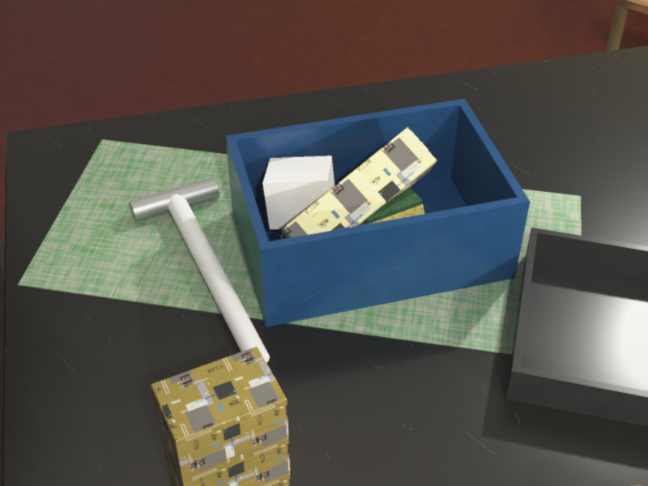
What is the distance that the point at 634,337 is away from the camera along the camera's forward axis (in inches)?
41.31

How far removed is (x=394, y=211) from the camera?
3.485 ft

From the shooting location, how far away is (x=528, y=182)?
1248 mm

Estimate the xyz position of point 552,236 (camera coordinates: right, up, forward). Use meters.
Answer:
(0.267, 0.007, 1.108)

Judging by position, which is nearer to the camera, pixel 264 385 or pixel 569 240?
pixel 264 385

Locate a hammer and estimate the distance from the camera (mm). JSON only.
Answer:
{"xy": [202, 253], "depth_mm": 1113}

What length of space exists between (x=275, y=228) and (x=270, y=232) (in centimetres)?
4.5

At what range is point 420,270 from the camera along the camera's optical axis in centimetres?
106.6

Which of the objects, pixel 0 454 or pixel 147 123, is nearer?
pixel 0 454

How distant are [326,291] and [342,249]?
0.063 meters

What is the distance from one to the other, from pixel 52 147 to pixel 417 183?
501 millimetres

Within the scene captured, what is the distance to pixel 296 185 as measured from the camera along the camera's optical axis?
1.091 m

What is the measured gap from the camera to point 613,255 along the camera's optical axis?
1.104 meters

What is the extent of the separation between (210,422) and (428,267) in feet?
1.296

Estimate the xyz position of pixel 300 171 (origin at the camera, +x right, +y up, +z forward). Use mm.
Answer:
(-27, 83, 1106)

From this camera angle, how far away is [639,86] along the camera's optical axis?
55.46 inches

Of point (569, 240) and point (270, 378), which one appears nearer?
point (270, 378)

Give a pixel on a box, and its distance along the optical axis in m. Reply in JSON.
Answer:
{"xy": [366, 188], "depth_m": 1.067}

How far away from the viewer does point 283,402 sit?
76.8 cm
